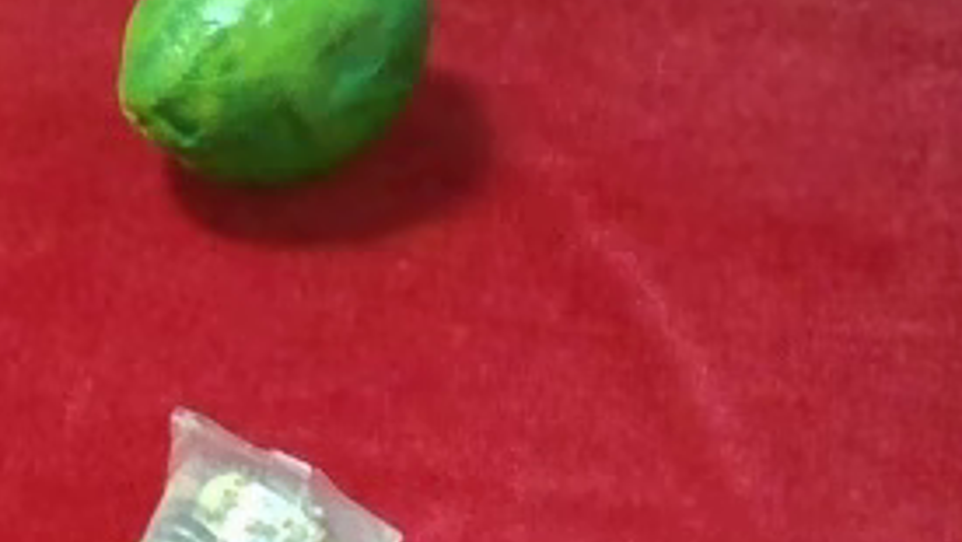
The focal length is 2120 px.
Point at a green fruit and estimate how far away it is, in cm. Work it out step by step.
Location: (274, 36)
Edge pixels: (124, 43), (428, 43)
Apparent size = 428 - 124 = 304 px
Real size ≈ 7.6 cm
Depth = focal length · real size / apparent size = 2120 · 7.6 / 304 = 53.0 cm
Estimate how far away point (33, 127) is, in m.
0.57
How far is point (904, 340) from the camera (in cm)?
52.1
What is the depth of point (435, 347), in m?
0.52
